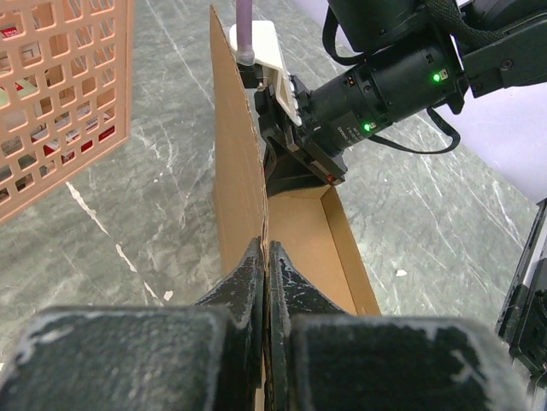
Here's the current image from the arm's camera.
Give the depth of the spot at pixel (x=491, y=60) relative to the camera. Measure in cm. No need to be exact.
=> 20cm.
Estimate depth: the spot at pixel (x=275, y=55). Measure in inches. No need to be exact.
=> 9in.
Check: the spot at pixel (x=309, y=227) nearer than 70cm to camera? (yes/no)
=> Yes.
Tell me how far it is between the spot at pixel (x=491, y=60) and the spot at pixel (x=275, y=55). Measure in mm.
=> 133mm.
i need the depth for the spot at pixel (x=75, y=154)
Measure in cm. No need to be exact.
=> 30cm.
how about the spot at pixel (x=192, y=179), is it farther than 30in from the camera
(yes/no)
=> No.
